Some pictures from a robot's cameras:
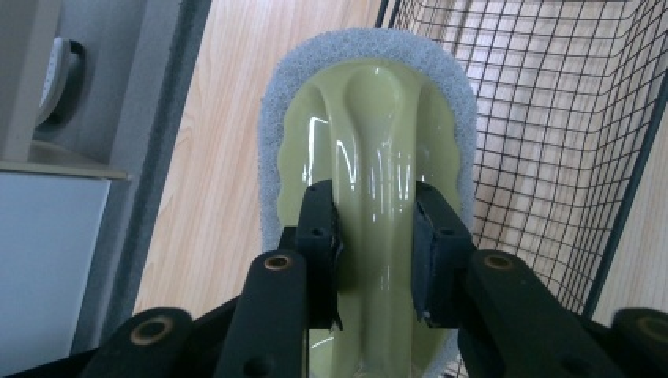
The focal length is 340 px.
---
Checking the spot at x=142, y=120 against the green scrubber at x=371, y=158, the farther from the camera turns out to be the spot at x=142, y=120.
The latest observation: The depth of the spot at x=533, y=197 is 24.7 cm.
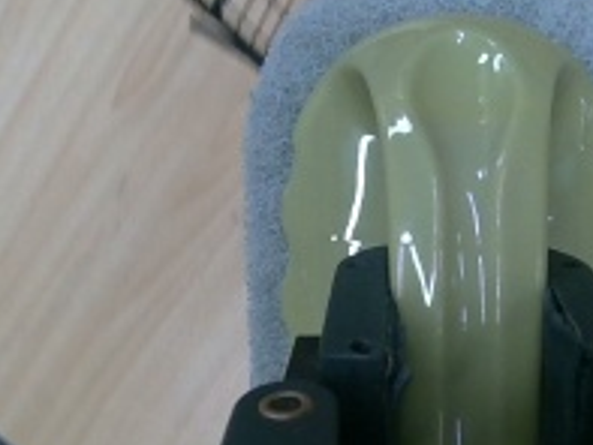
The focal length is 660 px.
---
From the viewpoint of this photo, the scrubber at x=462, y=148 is 8.5 cm away.
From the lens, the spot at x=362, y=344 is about 7.6 cm away.
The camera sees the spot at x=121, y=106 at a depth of 32.1 cm.
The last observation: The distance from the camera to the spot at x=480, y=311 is 8.4 cm.
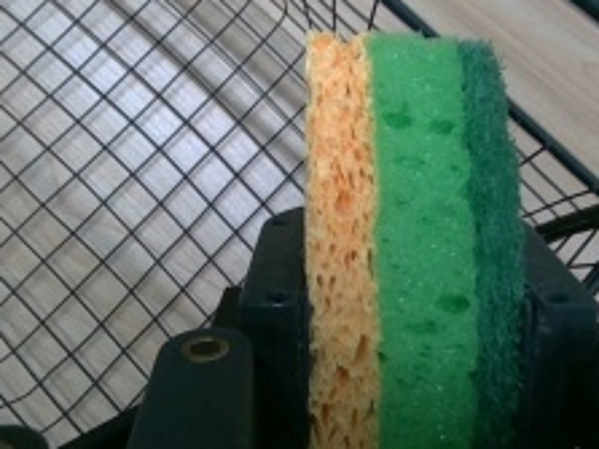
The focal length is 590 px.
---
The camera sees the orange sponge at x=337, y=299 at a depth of 7.4 cm.
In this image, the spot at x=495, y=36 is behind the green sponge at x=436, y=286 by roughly 13.7 cm.
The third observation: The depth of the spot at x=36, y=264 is 19.1 cm.
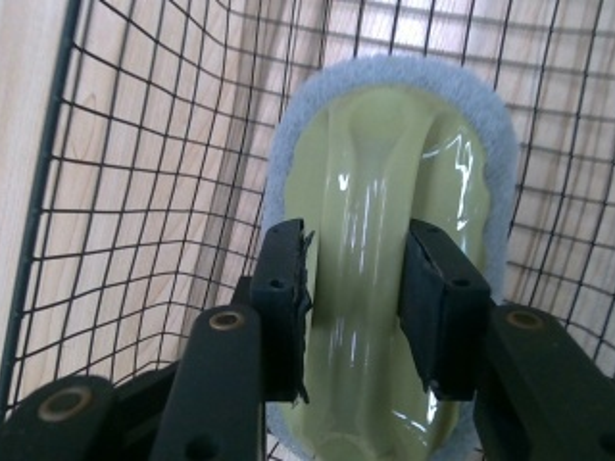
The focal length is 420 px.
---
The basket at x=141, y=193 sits 18.3 cm from the camera.
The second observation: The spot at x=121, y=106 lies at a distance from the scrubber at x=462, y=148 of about 26.0 cm.
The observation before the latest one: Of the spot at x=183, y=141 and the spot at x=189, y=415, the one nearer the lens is the spot at x=189, y=415.
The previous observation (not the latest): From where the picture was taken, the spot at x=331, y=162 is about 7.6 cm away.
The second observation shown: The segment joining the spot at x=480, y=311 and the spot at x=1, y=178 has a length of 30.8 cm.
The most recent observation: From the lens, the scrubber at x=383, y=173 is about 9.2 cm away.
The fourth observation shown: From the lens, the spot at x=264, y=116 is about 16.5 cm away.
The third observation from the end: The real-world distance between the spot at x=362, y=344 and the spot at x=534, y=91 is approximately 4.1 cm.
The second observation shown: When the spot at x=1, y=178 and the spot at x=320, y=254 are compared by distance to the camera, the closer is the spot at x=320, y=254.
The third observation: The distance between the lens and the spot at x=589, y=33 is 20.9 cm.
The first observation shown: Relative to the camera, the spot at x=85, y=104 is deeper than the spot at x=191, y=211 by 109.8 cm.
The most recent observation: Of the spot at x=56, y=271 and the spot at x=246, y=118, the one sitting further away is the spot at x=56, y=271.
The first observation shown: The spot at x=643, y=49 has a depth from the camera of 22.4 cm.
